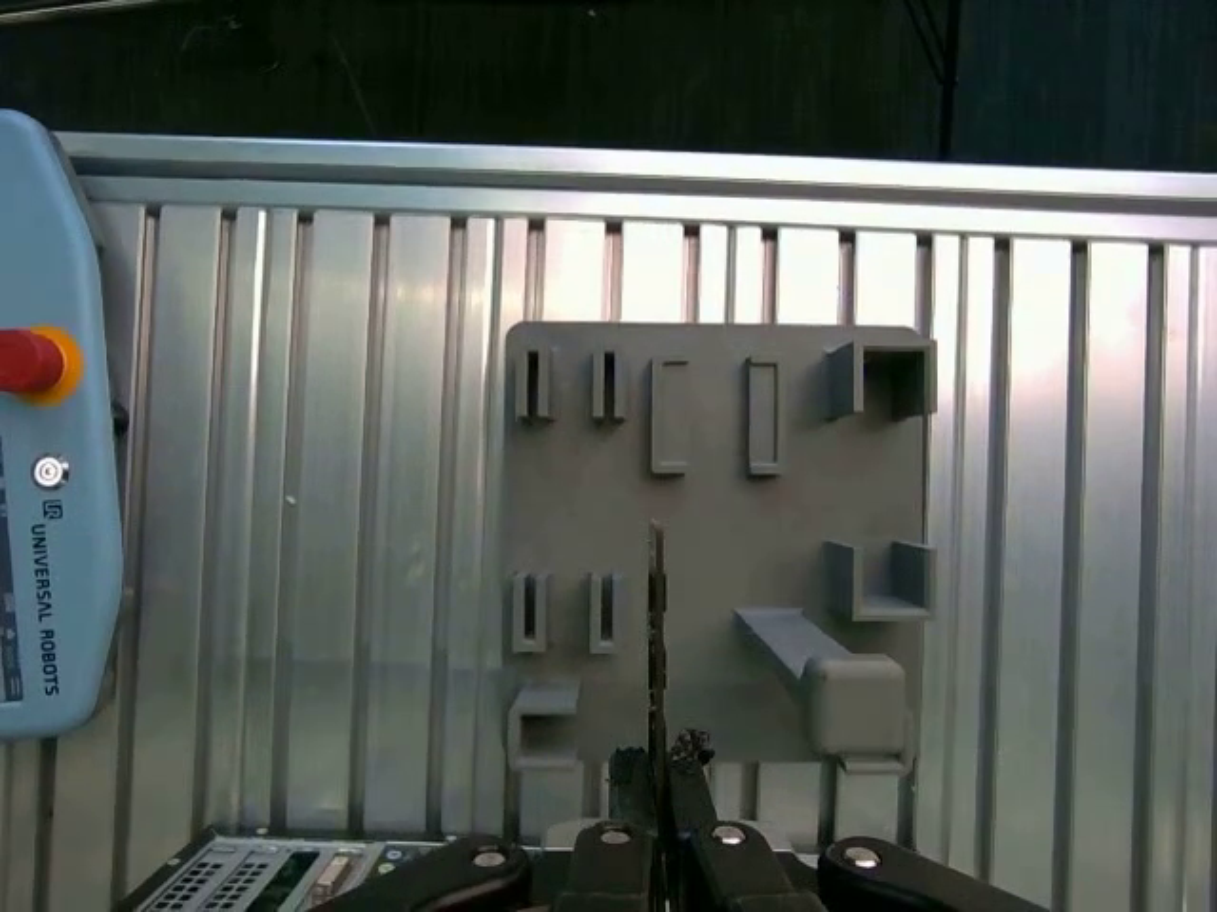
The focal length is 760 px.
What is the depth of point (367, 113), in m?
1.17
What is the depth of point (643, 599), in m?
0.37
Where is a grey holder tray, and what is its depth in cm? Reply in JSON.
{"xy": [771, 441], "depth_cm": 36.1}
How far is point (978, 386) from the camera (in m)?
0.38
